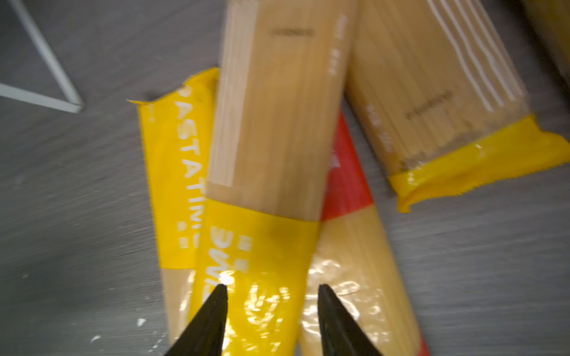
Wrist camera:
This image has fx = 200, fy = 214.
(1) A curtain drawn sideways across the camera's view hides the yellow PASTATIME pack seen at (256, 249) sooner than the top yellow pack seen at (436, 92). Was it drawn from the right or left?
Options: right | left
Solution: left
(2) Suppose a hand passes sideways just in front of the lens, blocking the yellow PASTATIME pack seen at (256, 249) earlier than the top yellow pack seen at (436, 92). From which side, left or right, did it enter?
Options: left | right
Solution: left
